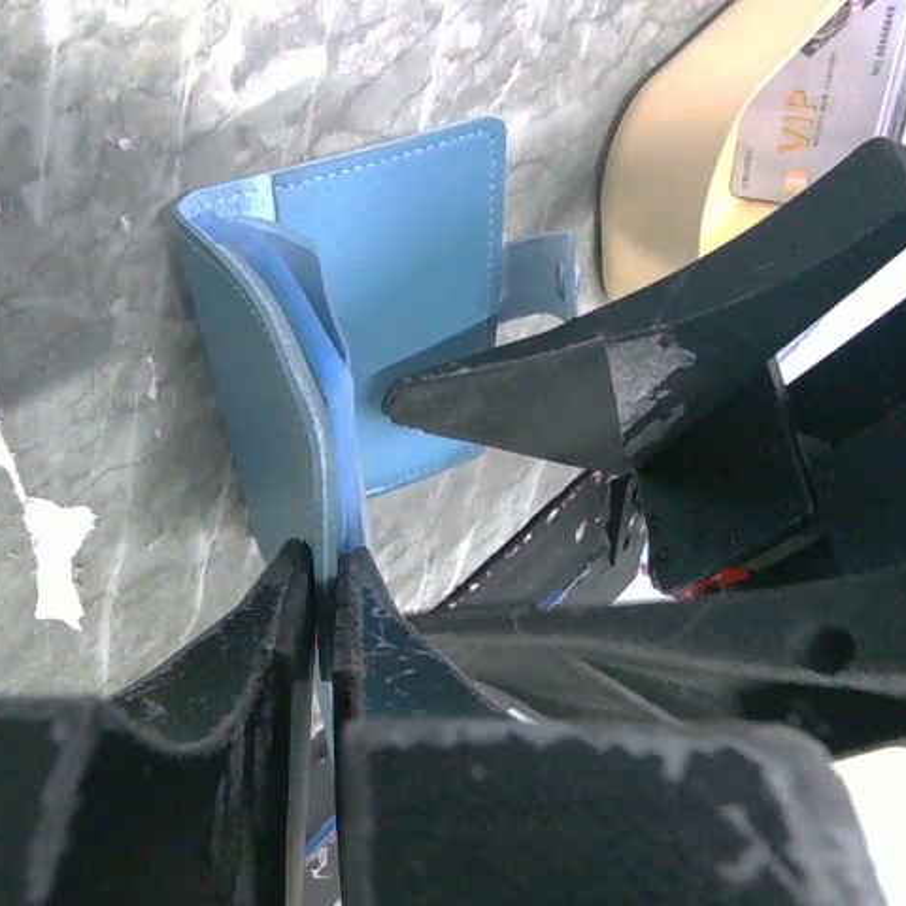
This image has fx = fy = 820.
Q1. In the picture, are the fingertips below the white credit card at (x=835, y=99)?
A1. Yes.

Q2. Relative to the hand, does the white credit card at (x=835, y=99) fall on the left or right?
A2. Right.

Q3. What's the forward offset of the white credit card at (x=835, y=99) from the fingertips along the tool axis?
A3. 25 centimetres.

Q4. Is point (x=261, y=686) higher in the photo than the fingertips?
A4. No.

